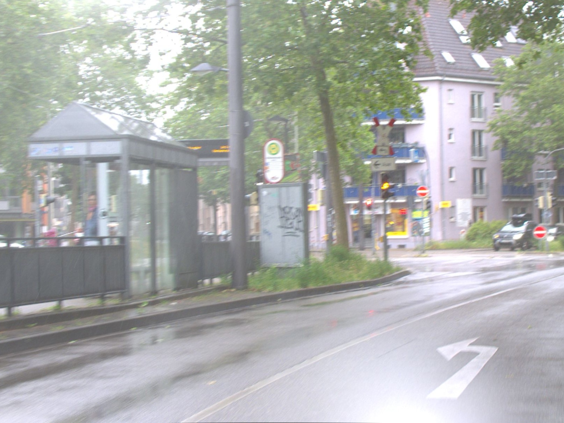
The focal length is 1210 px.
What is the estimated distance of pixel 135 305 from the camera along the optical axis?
18.1 m

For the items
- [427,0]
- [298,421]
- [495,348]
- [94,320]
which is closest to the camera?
[298,421]

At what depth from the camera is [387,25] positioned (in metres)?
32.2

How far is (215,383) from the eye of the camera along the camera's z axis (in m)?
10.3

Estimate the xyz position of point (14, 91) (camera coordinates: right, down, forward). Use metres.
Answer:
(-10.27, -4.59, 46.33)

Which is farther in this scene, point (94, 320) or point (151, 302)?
point (151, 302)

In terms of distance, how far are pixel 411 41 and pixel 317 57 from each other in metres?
2.64

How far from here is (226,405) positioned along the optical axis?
8870 mm

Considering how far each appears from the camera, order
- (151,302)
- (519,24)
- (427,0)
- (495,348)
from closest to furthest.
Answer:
(495,348) < (151,302) < (519,24) < (427,0)

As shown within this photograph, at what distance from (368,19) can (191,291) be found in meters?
13.5

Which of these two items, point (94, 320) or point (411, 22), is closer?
point (94, 320)

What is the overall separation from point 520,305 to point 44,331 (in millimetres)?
9122

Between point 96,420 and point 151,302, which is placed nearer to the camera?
point 96,420

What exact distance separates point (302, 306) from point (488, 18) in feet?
32.7

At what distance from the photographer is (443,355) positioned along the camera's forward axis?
12070 millimetres

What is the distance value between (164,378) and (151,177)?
9129mm

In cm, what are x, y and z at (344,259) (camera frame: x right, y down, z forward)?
(167, 129, 3248)

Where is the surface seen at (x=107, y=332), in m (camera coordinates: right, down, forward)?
(-2.30, 1.59, 15.86)

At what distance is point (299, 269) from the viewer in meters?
26.5

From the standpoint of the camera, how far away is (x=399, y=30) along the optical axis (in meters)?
32.8

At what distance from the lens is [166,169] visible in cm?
2300

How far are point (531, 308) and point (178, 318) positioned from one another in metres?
5.63

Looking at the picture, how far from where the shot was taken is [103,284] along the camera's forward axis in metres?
17.5
